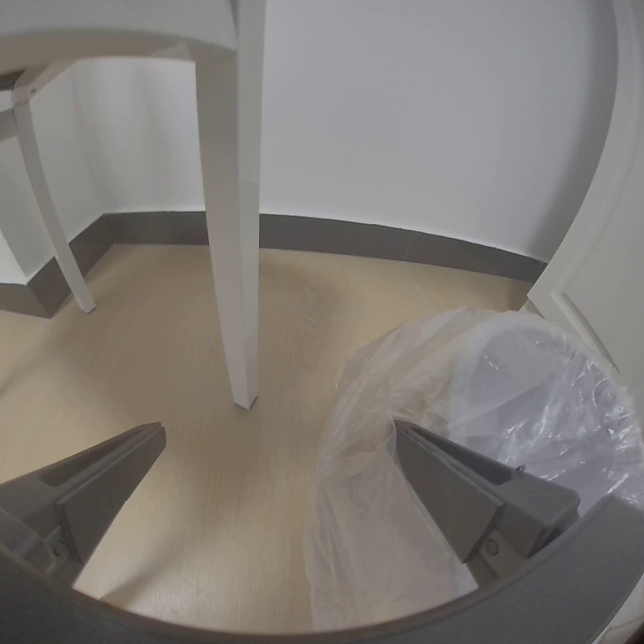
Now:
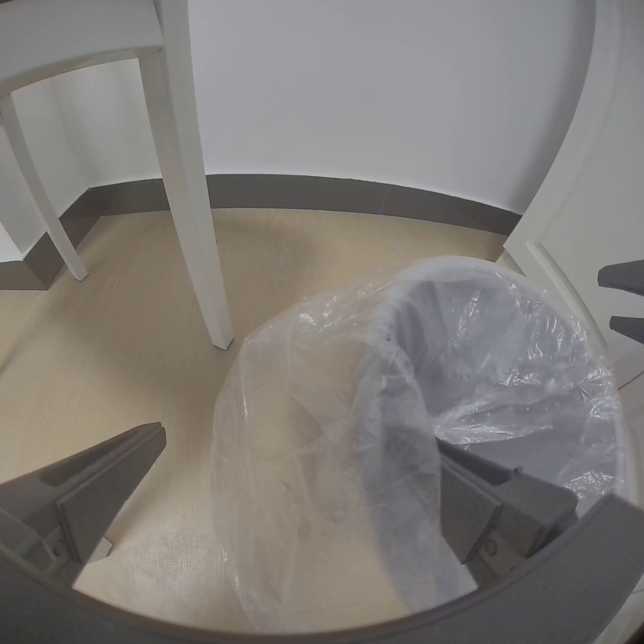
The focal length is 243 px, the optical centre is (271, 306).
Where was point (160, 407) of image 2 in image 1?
[173, 464]
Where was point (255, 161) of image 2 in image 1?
[281, 200]
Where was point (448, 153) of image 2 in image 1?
[473, 200]
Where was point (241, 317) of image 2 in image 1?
[265, 372]
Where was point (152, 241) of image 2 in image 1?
[167, 277]
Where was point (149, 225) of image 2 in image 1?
[165, 259]
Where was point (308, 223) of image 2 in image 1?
[331, 268]
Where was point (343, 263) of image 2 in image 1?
[370, 313]
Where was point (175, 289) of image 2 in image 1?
[191, 334]
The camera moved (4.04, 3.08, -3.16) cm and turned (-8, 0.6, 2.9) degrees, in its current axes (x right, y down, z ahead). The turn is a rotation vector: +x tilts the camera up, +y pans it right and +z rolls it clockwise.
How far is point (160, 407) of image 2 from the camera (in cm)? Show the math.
Same point in image 1: (173, 464)
Lens distortion: too large to triangulate
Depth by eye ≈ 30.6 cm
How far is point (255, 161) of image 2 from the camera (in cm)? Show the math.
Same point in image 1: (281, 200)
Lens distortion: too large to triangulate
Depth by eye ≈ 51.7 cm
